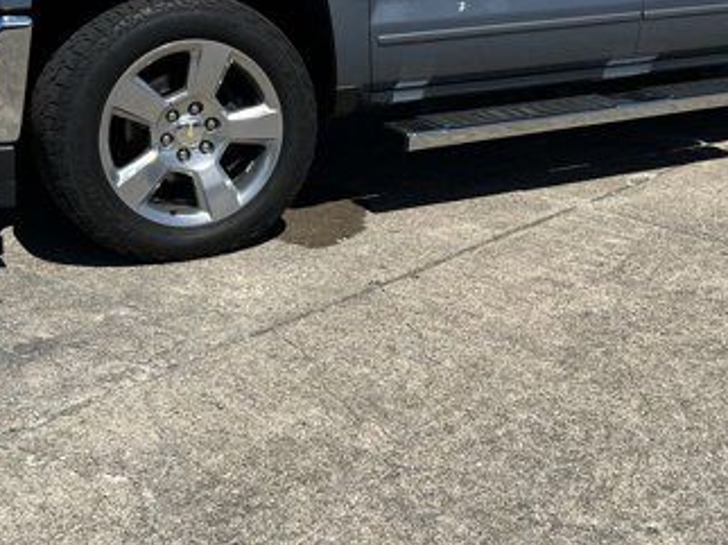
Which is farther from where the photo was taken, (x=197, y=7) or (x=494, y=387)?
(x=197, y=7)

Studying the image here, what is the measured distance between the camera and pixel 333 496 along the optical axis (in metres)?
2.56

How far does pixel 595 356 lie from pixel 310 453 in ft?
3.03

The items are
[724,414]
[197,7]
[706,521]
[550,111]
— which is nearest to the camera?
[706,521]

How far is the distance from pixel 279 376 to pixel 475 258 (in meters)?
1.09

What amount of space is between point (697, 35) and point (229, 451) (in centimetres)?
296

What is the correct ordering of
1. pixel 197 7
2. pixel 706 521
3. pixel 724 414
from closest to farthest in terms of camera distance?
1. pixel 706 521
2. pixel 724 414
3. pixel 197 7

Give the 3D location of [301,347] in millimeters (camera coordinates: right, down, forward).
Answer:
(-168, 201, 3261)

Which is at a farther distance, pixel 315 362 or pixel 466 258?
pixel 466 258

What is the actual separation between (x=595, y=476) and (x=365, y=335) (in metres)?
0.90

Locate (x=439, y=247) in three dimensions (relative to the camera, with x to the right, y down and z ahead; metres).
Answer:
(0.26, -0.09, 4.07)

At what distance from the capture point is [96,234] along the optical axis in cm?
369

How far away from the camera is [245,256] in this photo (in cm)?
394

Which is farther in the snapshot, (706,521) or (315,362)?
(315,362)

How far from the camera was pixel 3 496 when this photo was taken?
253 cm

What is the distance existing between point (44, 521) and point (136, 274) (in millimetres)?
1401

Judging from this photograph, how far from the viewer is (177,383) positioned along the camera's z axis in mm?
3036

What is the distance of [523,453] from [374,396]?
1.43 ft

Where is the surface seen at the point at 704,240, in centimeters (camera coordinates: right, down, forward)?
(120, -11, 418)

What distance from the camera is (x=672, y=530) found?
8.05 ft

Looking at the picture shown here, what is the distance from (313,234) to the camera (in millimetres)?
4191

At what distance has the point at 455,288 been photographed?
370 cm

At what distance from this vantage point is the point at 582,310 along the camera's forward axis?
11.6 feet
